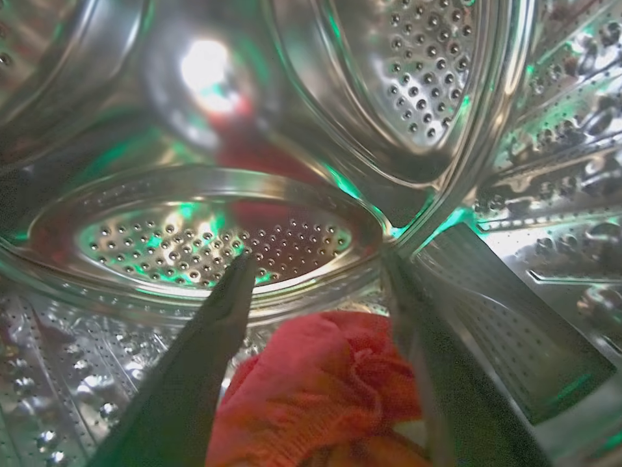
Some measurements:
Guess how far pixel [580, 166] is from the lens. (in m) 0.202 metres.
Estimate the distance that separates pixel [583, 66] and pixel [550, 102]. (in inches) 1.2 inches.
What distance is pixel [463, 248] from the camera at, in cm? 26.7 centimetres.
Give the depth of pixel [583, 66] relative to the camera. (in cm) 19.5 centimetres.
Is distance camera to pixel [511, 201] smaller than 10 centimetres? No.
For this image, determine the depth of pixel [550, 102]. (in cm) 22.2 centimetres.
